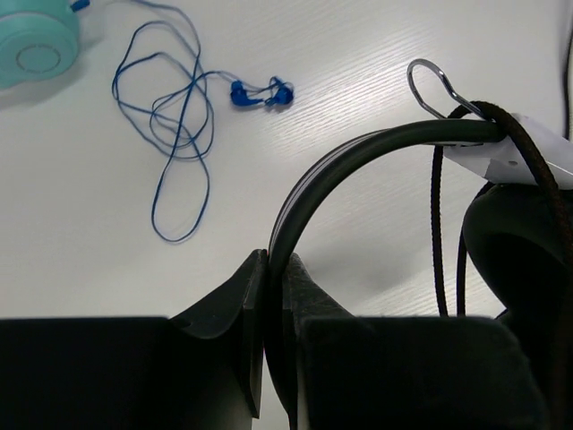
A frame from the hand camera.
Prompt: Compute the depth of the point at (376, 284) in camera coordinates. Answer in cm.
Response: Roughly 33.7 centimeters.

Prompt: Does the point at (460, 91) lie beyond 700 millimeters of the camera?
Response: No.

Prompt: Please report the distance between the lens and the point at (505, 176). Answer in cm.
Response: Roughly 13.5 centimeters.

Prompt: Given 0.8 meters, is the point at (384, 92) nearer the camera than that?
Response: Yes.

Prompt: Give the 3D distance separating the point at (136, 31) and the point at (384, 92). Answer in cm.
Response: Roughly 24.6 centimeters.

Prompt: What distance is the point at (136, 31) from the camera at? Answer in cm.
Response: Roughly 33.4 centimeters.

